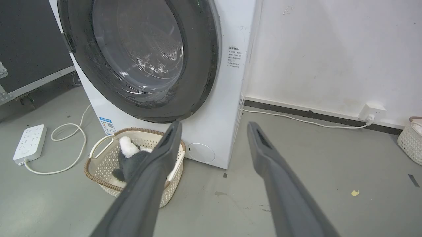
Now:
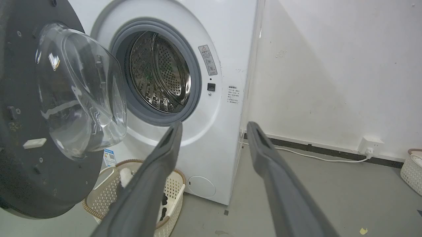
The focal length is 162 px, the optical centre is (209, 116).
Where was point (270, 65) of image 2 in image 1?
[275, 24]
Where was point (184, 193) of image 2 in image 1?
[184, 158]
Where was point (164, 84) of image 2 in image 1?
[158, 48]
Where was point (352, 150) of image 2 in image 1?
[353, 117]
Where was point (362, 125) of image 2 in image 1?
[366, 91]
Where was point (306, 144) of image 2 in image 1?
[307, 110]
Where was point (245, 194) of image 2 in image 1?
[243, 159]
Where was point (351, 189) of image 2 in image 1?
[347, 154]
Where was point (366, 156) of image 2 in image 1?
[366, 122]
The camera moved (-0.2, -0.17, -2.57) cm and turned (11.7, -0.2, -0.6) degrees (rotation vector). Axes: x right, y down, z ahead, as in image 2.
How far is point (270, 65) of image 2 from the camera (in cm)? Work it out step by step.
Same point in image 1: (275, 24)
Lens distortion: small
Corrected for the turn = (275, 24) rotated by (-11.7, 0.2, 0.6) degrees = (271, 64)
Parallax in x = 271 − 270 = 1 px, too small to triangulate
Depth ≈ 85.0 cm
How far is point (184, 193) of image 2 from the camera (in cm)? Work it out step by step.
Same point in image 1: (184, 158)
Lens distortion: small
Corrected for the turn = (184, 158) rotated by (-11.7, 0.2, 0.6) degrees = (182, 196)
Parallax in y = 196 − 193 = 3 px, too small to triangulate
Depth ≈ 68.4 cm
